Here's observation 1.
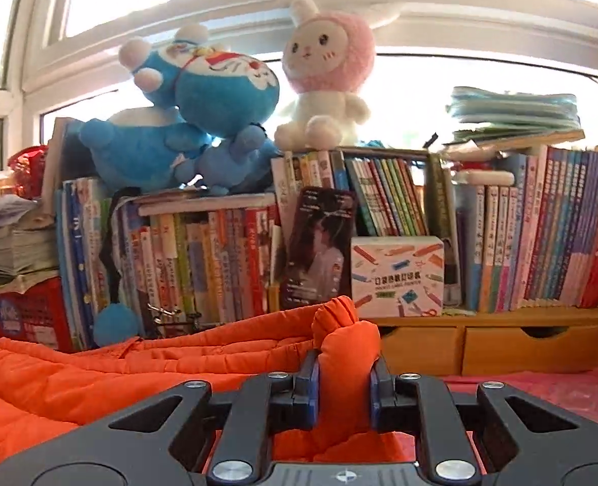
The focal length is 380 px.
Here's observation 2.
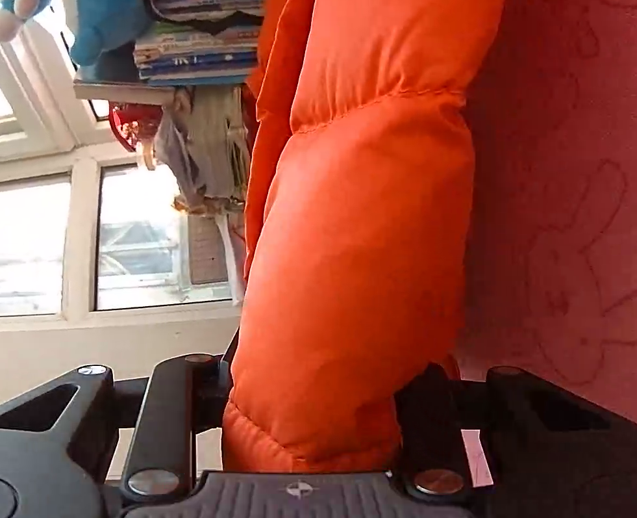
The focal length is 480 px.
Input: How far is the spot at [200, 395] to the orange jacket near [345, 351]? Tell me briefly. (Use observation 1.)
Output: About 49 millimetres.
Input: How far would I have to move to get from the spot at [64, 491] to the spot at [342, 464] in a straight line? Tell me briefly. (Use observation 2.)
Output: Best guess: 46 millimetres.
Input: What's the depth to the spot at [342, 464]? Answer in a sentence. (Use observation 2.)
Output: It's roughly 79 millimetres from the lens.
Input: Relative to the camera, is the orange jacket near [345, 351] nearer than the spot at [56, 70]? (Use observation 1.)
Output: Yes
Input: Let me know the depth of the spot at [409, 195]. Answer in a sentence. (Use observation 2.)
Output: It's roughly 80 millimetres from the lens.
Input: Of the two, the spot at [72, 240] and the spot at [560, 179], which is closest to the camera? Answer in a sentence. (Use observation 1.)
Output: The nearer one is the spot at [560, 179].
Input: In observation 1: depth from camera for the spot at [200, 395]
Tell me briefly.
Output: About 84 millimetres from the camera.
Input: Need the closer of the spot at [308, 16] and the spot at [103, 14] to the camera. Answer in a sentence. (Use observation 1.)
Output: That would be the spot at [308, 16].
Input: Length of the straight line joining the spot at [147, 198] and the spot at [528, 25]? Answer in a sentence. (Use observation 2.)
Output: The distance is about 976 millimetres.
